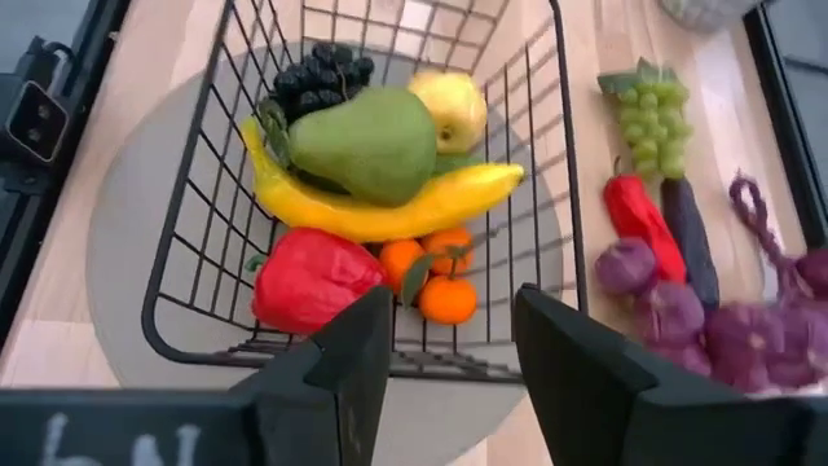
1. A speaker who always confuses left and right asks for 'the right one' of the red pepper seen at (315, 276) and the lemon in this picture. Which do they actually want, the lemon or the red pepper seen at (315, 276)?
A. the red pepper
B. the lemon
A
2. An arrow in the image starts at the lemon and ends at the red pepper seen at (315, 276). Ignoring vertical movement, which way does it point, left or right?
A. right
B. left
B
